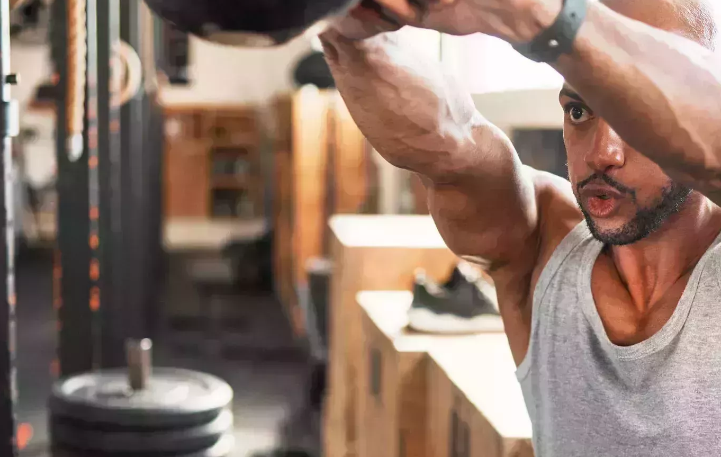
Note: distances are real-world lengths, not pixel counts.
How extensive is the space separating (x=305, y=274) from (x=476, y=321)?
136 inches

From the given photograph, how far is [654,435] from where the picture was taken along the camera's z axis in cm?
99

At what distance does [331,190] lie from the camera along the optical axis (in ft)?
19.3

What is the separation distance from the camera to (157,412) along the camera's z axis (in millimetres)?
2250

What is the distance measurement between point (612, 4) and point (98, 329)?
8.66ft

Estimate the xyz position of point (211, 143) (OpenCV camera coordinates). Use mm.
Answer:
(-1519, -865, 10406)

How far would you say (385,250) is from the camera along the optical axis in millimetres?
2677

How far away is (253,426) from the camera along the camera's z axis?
4297mm

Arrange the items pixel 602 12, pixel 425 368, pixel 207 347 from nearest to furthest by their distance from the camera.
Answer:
pixel 602 12 < pixel 425 368 < pixel 207 347

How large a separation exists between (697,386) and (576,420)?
5.8 inches

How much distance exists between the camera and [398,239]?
2804 mm

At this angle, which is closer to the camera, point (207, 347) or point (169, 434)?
point (169, 434)

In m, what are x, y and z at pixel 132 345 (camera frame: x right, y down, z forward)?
(-0.54, 0.28, 2.41)

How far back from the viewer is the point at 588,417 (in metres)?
1.05

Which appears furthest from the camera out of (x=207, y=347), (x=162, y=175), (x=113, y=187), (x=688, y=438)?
(x=162, y=175)

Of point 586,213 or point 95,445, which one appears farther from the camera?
point 95,445

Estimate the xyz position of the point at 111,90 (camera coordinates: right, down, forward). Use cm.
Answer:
(-84, -46, 347)

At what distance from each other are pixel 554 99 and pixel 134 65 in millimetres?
1744

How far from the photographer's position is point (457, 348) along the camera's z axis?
2.07 m

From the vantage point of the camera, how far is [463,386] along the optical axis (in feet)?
5.69

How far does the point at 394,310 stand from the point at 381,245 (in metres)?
0.29

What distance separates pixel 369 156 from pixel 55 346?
2088mm
